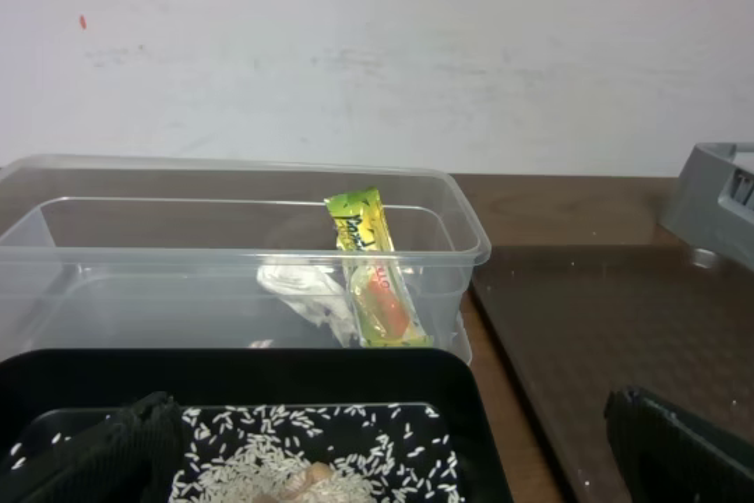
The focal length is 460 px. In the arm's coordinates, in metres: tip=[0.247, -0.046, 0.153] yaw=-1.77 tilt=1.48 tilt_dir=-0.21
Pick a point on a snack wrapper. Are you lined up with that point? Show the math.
Snack wrapper: at (380, 295)
Spot straight below the gripper: below the image
Gap right in the image: about 0.003 m
Gap up in the image: about 0.159 m
Image right, in the arm's axes = (cos(yaw), sin(yaw)) = (cos(-1.77), sin(-1.77)) = (-0.198, -0.980)
Image up, in the arm's axes = (-sin(yaw), cos(yaw)) = (0.980, -0.198)
Move = gap right * image right + gap up * image up = 0.003 * (-0.198, -0.980) + 0.159 * (0.980, -0.198) = (0.155, -0.034) m
Target = tip + move = (0.247, -0.046) + (0.155, -0.034) = (0.402, -0.080) m
Distance to move = sqrt(0.155^2 + (-0.034)^2) = 0.159 m
Lined up (within 0.02 m)? 0.159 >= 0.02, so no
